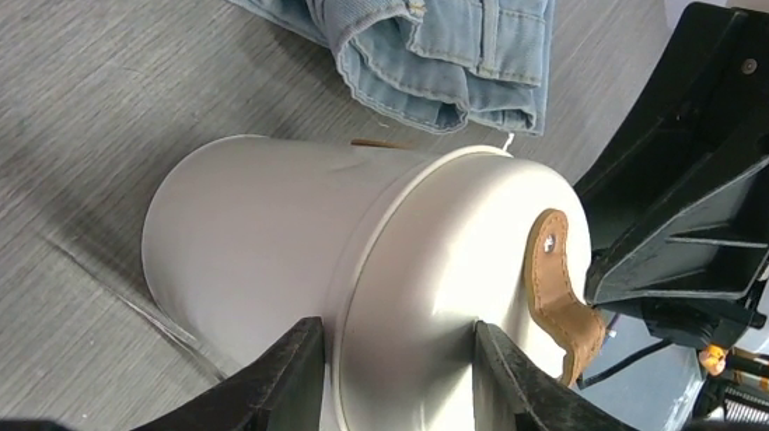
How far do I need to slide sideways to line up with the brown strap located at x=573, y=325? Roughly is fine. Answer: Relative to the jaws, the side-to-side position of the brown strap located at x=573, y=325 is 5 cm right.
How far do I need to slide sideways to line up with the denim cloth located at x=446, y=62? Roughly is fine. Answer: Relative to the jaws, the side-to-side position of the denim cloth located at x=446, y=62 is 3 cm right.
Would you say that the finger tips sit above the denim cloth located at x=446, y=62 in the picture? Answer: No.
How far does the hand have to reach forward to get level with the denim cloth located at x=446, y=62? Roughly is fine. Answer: Only counting the approach direction, the denim cloth located at x=446, y=62 is forward of the fingertip plane by 20 cm.
